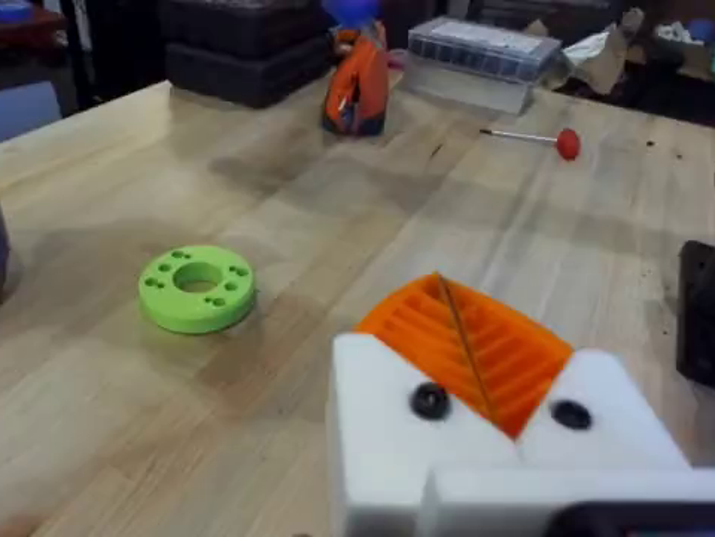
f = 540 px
Weighing the surface at <29, 106> against the surface at <252, 464> for camera distance, the nearer is the surface at <252, 464>.
The distance from the camera to the surface at <493, 155> comes out to 0.69 metres.
The vector from the surface at <480, 272> to the surface at <29, 106> has a length of 1.42 metres.
Out of the surface at <621, 285> and the surface at <621, 217>, the one further from the camera is the surface at <621, 217>.
